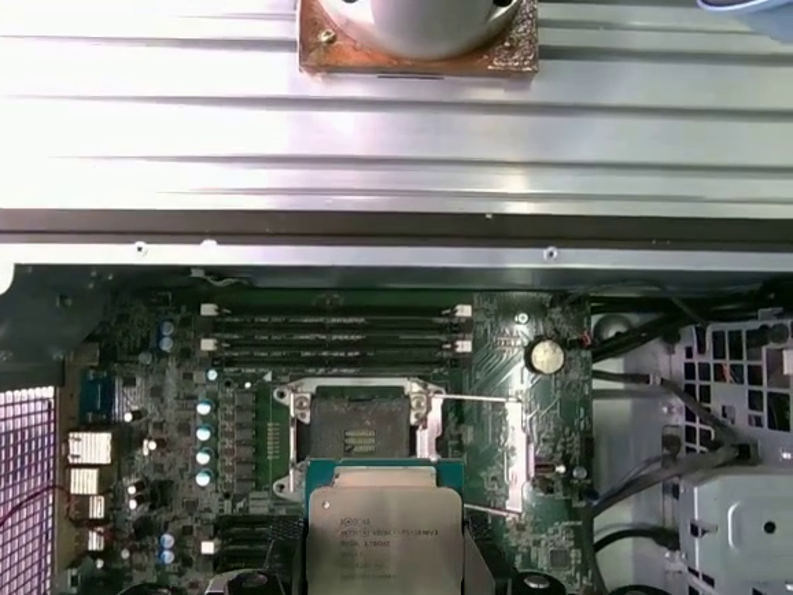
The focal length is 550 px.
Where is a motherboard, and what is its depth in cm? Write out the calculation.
Location: (218, 388)
Edges: (67, 437), (590, 435)
Apparent size = √((590 - 67)² + (437 - 435)²) = 523 px
True size ≈ 30.3 cm
Depth = focal length · true size / apparent size = 550 · 30.3 / 523 = 31.9 cm
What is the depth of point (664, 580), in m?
0.34
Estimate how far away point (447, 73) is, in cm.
36.0
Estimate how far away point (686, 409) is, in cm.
33.9
